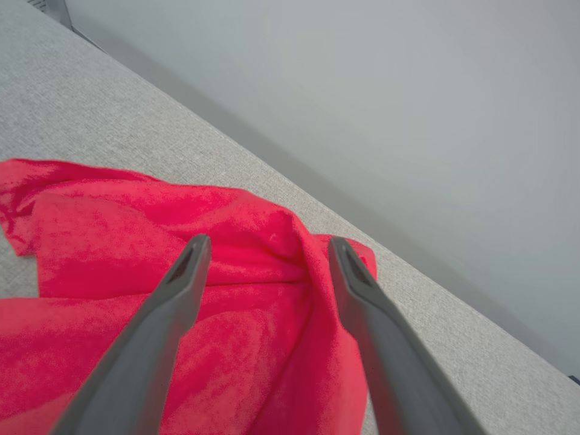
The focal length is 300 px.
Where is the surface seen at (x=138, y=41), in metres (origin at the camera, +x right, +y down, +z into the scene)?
(-0.235, -0.274, 0.431)

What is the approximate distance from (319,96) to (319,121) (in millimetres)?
32

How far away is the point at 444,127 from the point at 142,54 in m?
0.441

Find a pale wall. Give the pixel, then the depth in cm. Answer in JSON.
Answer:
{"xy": [415, 91], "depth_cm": 29.7}

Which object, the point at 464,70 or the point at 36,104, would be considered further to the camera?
the point at 464,70

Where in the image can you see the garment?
[234, 230]

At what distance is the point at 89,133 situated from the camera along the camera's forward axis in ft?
0.628

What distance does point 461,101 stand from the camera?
0.930 ft

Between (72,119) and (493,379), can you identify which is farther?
(493,379)

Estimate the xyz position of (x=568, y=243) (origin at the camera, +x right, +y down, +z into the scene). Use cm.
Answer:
(28.7, 2.7, 32.6)

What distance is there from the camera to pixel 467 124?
0.970 feet

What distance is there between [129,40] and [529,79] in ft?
1.692

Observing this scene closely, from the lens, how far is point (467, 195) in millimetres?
346

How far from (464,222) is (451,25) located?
217mm

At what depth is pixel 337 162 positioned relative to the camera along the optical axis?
1.316 ft

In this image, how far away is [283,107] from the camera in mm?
381

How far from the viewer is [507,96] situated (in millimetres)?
265

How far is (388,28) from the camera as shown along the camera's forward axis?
0.270 m

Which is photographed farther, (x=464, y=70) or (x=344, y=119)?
(x=344, y=119)
